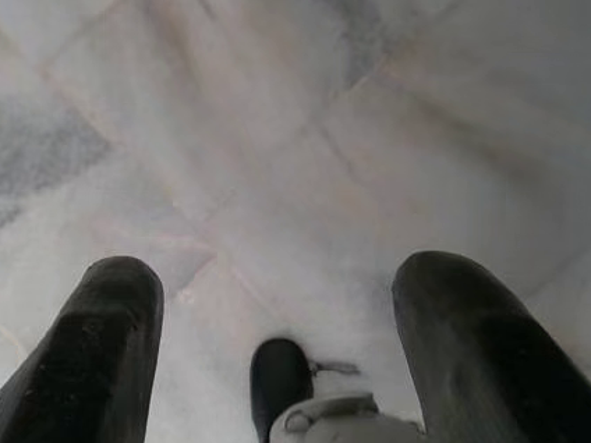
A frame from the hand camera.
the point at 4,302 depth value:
63.4 centimeters
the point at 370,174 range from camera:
68.5 centimeters
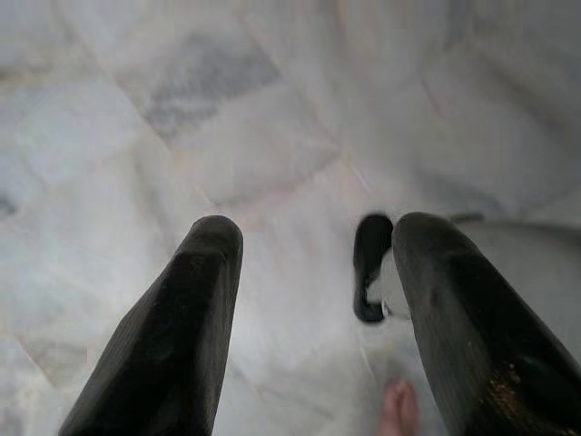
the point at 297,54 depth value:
65.3 centimeters
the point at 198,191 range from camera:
66.7 centimeters
